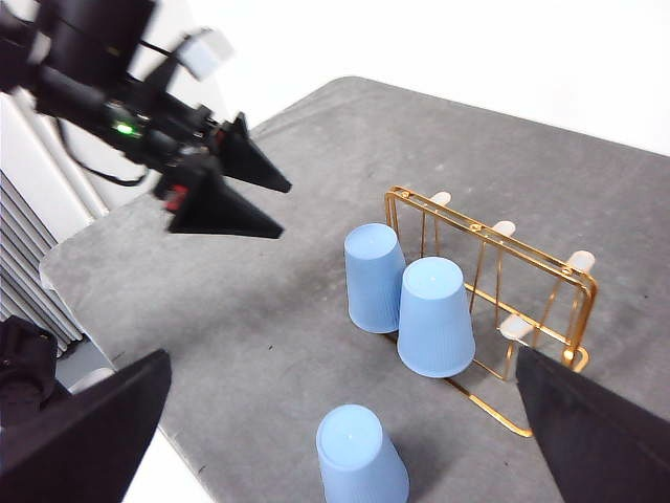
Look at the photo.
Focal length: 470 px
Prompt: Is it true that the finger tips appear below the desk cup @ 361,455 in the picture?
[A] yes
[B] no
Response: B

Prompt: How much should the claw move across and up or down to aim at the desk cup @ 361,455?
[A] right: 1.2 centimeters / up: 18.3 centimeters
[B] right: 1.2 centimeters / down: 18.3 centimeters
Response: B

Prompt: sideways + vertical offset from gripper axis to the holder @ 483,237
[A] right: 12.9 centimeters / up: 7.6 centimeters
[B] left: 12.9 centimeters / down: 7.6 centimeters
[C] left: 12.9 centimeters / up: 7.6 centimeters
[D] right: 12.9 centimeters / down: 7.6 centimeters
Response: D

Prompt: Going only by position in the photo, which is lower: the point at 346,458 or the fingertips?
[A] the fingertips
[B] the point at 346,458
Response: B

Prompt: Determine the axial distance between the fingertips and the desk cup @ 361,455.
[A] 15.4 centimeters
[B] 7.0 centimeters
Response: A

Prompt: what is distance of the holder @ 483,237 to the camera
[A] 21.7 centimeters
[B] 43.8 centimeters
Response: B

